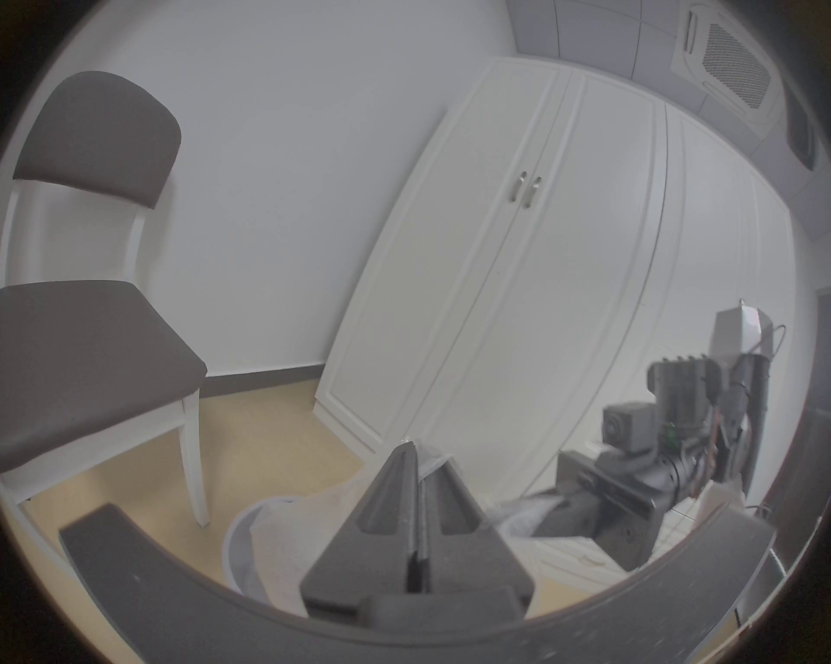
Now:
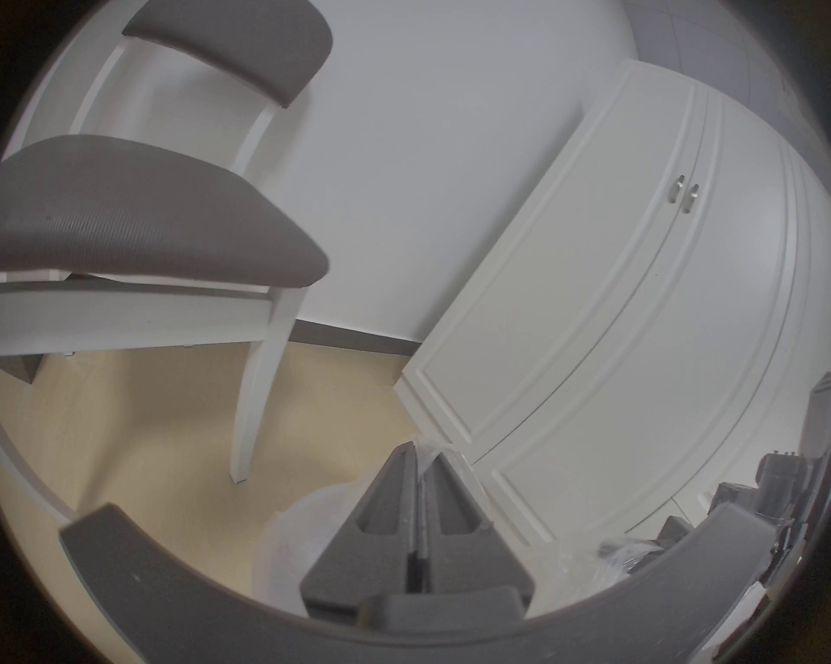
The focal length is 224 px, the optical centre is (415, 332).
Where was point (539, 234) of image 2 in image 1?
[395, 256]
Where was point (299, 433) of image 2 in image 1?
[239, 475]
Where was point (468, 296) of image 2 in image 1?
[349, 321]
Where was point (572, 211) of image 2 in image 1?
[421, 229]
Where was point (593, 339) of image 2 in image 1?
[451, 338]
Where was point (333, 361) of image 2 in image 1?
[253, 404]
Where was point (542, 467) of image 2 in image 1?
[441, 447]
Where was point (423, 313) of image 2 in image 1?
[324, 337]
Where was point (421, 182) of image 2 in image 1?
[287, 229]
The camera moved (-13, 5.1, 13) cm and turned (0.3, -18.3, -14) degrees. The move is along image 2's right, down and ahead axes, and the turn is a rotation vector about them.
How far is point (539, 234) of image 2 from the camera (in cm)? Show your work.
Same point in image 1: (395, 256)
Lens distortion: too large to triangulate
Depth by eye ~ 55.4 cm
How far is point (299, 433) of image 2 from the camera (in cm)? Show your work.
Same point in image 1: (239, 475)
Lens distortion: too large to triangulate
Depth by eye ~ 47.0 cm
